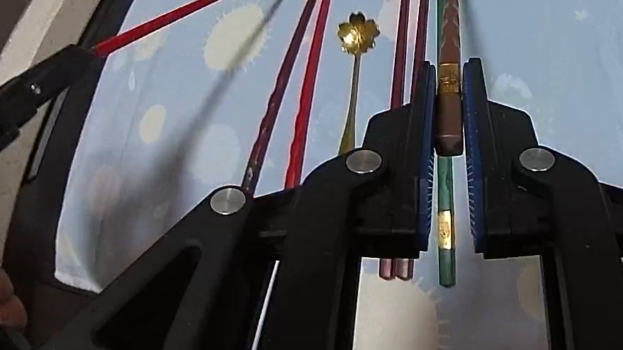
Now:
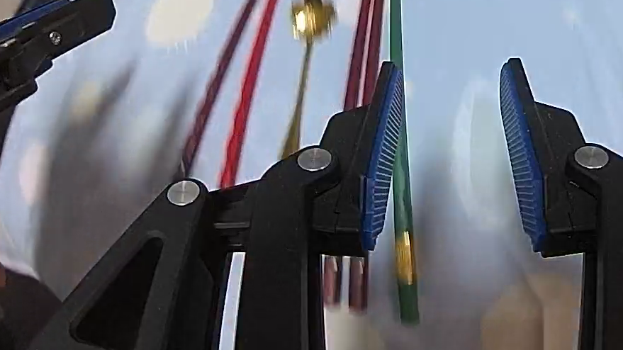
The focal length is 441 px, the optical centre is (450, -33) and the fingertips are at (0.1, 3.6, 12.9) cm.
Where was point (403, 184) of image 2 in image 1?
[446, 167]
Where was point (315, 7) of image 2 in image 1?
[360, 24]
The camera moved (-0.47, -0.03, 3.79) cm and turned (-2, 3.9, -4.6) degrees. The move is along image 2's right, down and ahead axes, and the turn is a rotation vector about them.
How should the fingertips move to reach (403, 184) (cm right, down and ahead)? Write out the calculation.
Match in image 1: (446, 167)
Lens distortion: too large to triangulate
Depth ≈ 17.9 cm
Right of the camera ≈ -2.1 cm
Down from the camera ≈ 9.7 cm
From the fingertips = (right, down, depth) - fingertips = (-2.1, 9.7, 17.9) - (0.1, 3.6, 12.9) = (-2.2, 6.1, 5.0) cm
Between the fingers? no
